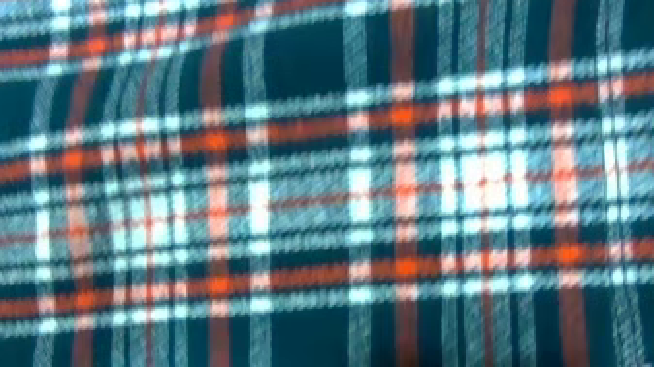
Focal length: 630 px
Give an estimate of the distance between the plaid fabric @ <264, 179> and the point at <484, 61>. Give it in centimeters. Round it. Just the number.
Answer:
6
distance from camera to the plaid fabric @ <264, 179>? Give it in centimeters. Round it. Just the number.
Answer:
17
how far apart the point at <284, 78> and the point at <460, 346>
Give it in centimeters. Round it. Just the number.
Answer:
8
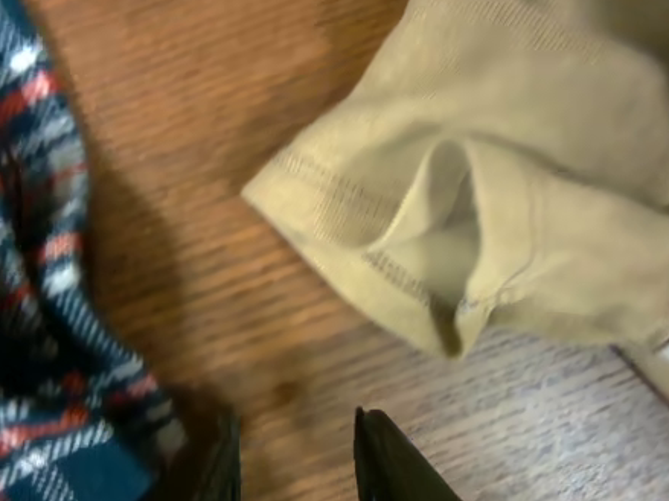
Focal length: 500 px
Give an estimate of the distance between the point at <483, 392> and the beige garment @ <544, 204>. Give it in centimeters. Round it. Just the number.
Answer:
5
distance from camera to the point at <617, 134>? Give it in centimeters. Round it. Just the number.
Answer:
9
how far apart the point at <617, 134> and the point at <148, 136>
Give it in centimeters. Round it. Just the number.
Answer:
9
